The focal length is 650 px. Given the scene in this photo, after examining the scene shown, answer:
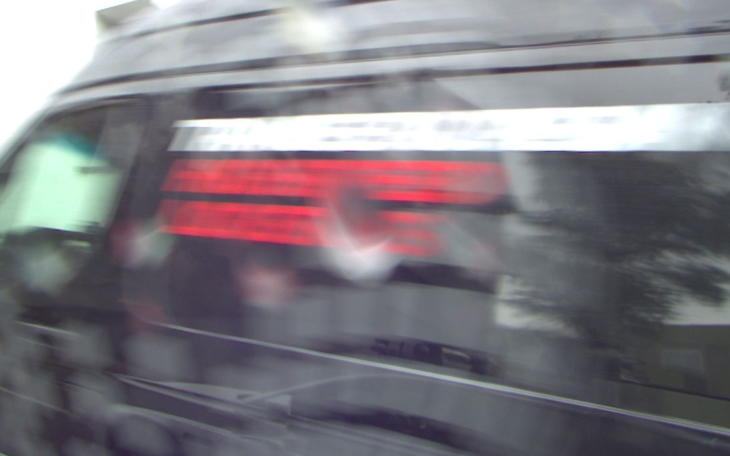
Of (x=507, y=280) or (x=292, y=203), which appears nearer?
(x=507, y=280)

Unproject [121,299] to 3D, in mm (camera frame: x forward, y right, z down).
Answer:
(2069, -801, 223)

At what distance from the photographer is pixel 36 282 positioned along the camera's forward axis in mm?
2224

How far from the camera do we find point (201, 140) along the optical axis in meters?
2.15

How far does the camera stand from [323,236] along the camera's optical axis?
6.12 ft

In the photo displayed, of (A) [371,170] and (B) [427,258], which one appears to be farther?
(A) [371,170]

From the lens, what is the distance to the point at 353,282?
5.93 feet

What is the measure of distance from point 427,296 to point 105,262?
47.0 inches

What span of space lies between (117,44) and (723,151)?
1.96 m

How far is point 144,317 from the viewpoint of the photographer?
2.03 meters

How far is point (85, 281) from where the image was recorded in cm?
210

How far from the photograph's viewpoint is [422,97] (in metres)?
1.84

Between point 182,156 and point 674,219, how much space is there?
1439mm

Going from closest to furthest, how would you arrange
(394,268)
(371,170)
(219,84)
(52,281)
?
(394,268) < (371,170) < (219,84) < (52,281)

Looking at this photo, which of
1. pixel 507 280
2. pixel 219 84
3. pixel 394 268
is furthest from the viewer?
pixel 219 84

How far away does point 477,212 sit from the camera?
5.54 feet

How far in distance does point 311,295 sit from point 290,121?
0.52 meters

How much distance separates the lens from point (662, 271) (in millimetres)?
1409

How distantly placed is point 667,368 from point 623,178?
0.41 m

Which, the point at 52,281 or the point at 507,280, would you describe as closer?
the point at 507,280

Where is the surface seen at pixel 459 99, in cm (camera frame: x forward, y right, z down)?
(178, 24, -32)

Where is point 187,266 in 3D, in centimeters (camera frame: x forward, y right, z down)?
(199, -55, 11)

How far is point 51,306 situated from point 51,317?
0.11 m
